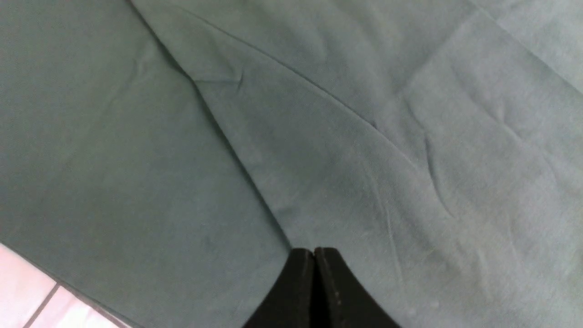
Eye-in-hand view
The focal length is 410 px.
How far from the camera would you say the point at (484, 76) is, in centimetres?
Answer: about 24.5 centimetres
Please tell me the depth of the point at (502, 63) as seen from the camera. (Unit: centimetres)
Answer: about 24.7 centimetres
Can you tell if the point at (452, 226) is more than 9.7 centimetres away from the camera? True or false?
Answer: true
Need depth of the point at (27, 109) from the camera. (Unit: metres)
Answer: about 0.234 metres
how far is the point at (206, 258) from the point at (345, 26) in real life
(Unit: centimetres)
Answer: about 15.7 centimetres
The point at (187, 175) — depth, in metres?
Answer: about 0.229 metres
